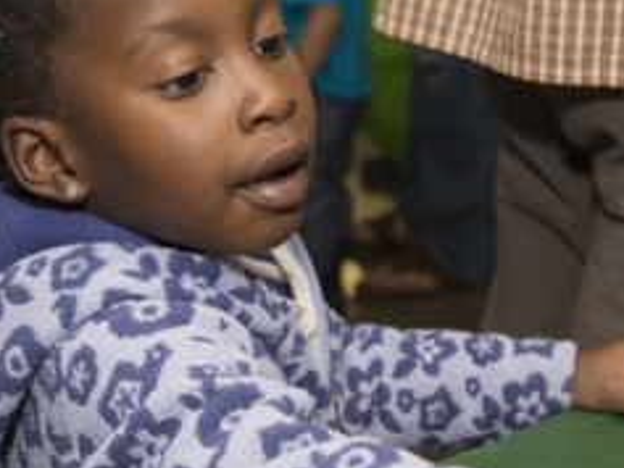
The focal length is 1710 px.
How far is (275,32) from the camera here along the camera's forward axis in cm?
134

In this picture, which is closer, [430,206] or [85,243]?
[85,243]

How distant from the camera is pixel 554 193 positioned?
1908 mm

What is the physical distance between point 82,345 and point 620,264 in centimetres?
72

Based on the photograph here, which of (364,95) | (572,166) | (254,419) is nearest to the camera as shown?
(254,419)

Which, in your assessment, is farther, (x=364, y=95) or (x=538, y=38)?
(x=364, y=95)

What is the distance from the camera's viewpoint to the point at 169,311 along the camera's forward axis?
1.19m

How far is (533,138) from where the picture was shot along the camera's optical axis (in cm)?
190

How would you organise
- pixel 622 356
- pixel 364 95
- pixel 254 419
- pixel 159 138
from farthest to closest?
pixel 364 95
pixel 622 356
pixel 159 138
pixel 254 419

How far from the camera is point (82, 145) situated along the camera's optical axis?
4.29 feet

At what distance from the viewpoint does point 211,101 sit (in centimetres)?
127

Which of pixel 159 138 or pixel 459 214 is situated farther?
pixel 459 214

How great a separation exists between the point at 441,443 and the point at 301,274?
0.25 m

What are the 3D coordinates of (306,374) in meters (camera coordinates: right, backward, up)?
(0.00, -1.39, -0.11)

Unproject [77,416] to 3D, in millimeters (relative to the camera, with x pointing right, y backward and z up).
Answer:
(-162, -1179, -127)

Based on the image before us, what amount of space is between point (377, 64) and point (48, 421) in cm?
371

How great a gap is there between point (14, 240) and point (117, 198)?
9cm

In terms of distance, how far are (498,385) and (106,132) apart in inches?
18.7

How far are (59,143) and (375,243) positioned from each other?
324 centimetres

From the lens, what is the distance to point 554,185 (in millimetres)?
1901

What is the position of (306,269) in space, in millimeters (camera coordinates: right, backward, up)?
(-5, -1469, -30)

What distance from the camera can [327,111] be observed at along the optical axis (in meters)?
4.04

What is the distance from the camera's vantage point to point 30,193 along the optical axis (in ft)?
4.51
